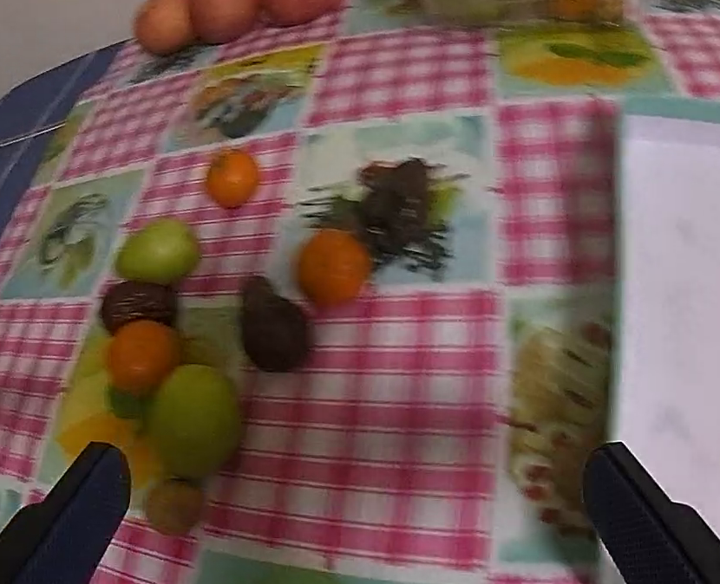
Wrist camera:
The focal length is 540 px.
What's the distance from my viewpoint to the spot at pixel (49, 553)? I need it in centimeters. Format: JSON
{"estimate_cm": 7}
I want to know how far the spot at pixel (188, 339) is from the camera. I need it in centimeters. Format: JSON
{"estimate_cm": 27}
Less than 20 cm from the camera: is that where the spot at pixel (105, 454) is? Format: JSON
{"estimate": true}
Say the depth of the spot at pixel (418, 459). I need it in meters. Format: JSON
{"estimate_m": 0.20}
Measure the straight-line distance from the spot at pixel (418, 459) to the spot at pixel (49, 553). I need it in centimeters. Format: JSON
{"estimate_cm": 16}
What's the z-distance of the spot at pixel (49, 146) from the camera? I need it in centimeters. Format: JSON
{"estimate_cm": 45}
